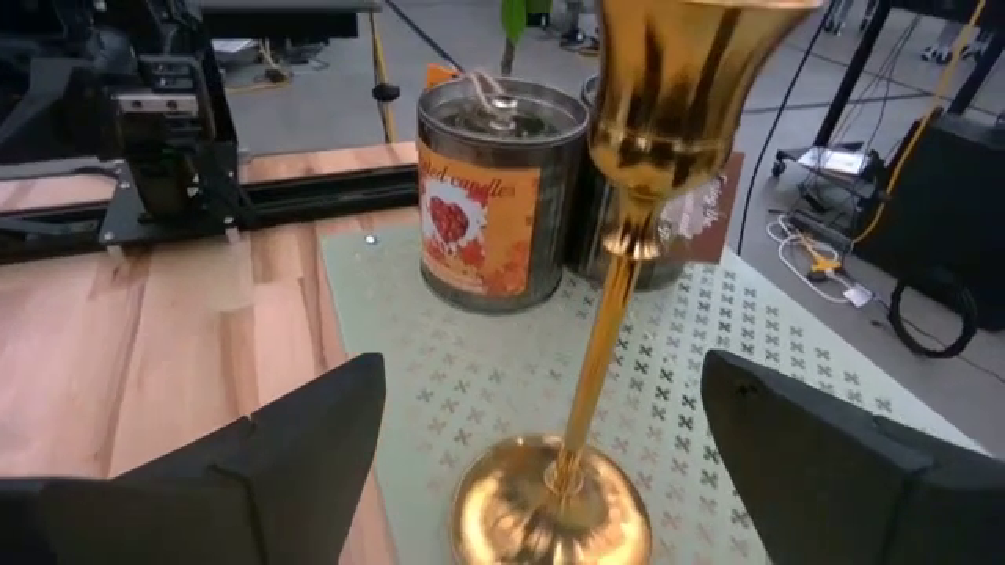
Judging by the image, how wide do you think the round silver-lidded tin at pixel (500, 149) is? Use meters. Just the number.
0.067
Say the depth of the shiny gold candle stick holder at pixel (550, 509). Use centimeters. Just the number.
16.2
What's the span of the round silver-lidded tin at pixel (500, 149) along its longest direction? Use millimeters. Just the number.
114
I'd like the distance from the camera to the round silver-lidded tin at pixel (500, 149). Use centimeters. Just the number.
20.1
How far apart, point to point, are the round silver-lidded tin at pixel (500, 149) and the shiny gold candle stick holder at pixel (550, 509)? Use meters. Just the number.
0.132
